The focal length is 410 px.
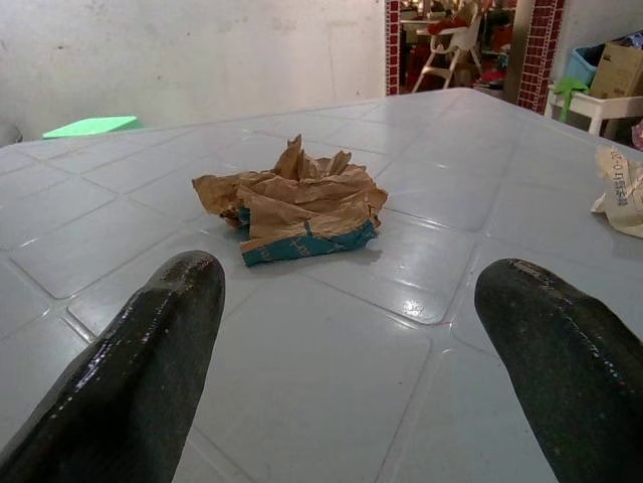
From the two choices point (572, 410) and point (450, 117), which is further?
point (450, 117)

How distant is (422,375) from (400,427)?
0.096 ft

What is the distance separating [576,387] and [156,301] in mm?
74

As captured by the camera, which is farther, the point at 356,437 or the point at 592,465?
the point at 356,437

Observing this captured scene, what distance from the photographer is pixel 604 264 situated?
25.2 cm

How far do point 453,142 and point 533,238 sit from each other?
0.757 feet

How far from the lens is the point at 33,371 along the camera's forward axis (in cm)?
20.8

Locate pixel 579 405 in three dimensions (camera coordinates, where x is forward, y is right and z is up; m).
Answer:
(0.069, 0.043, -0.027)

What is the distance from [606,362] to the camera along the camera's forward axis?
65 millimetres

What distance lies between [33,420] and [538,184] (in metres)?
0.39

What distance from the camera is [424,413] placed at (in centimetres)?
17.0

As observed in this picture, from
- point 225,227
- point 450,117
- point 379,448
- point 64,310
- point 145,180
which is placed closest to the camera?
point 379,448

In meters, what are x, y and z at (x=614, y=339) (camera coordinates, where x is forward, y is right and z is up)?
(0.067, 0.047, -0.016)

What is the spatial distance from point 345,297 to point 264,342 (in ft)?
0.18

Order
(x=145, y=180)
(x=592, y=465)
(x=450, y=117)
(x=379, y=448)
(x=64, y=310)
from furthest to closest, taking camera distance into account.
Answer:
(x=450, y=117), (x=145, y=180), (x=64, y=310), (x=379, y=448), (x=592, y=465)

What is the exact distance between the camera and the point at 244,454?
0.524 feet

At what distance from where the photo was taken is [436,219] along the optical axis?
318 millimetres

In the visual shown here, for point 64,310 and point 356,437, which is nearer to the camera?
point 356,437

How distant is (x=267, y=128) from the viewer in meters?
0.60

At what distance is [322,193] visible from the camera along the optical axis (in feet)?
1.07

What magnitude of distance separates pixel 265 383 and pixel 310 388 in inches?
0.85

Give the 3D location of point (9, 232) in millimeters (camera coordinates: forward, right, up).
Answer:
(356, -277, 9)

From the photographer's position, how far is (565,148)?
440 millimetres
